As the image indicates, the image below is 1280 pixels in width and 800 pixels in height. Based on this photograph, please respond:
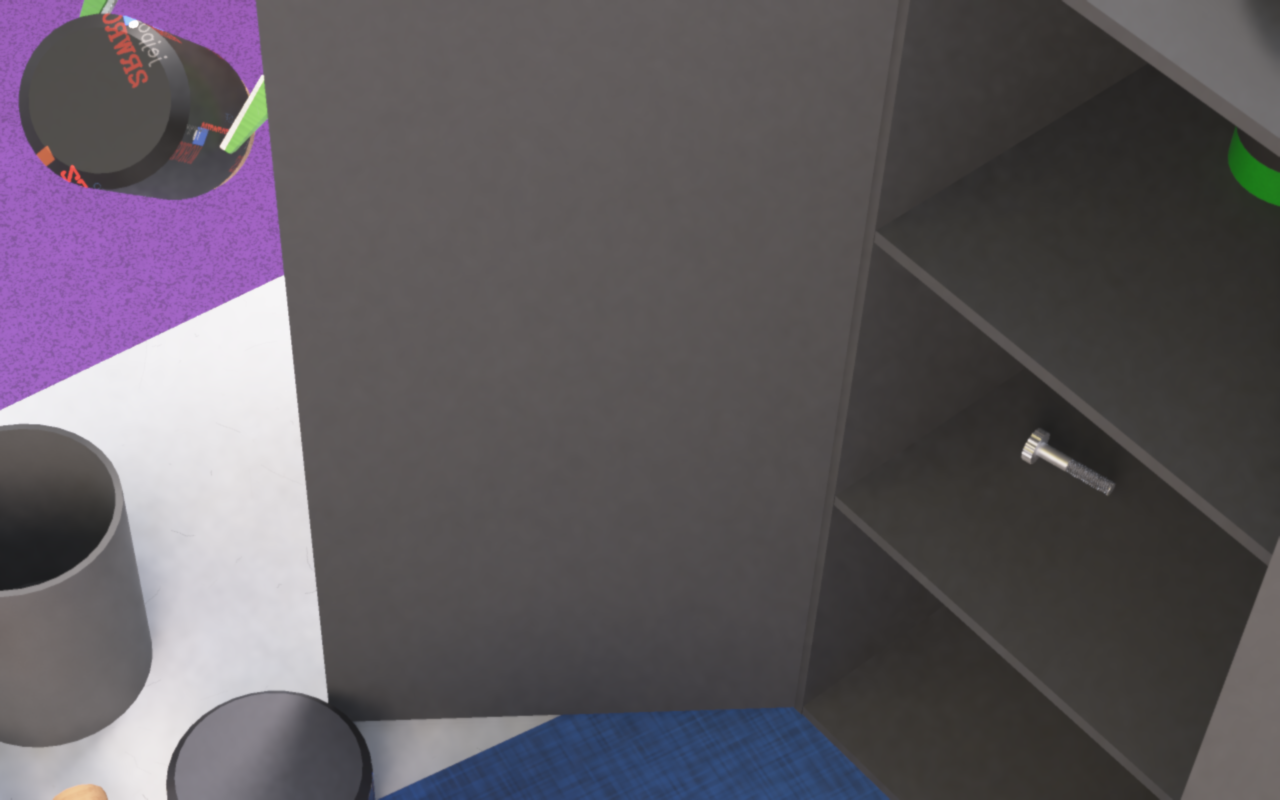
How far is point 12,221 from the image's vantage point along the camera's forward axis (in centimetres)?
247.3

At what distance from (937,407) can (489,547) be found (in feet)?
0.61

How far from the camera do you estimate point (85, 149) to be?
978 mm

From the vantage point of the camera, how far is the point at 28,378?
2.34 meters

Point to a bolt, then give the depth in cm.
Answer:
(1063, 461), 100.0 cm

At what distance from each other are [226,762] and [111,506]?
0.396ft

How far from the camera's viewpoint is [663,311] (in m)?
0.91

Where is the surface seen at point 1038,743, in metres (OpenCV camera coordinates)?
(0.174, 0.150, 1.103)

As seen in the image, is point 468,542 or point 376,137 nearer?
point 376,137

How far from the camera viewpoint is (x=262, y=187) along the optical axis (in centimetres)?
251.6

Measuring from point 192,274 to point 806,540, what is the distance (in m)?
1.51

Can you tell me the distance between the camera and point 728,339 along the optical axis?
0.93m

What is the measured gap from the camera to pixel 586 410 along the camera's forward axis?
951 millimetres

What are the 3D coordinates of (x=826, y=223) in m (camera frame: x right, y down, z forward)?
(0.065, -0.061, 0.882)

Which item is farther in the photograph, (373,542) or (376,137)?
(373,542)

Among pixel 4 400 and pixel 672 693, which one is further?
pixel 4 400

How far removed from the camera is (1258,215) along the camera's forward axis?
2.938 ft

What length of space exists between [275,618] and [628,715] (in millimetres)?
166
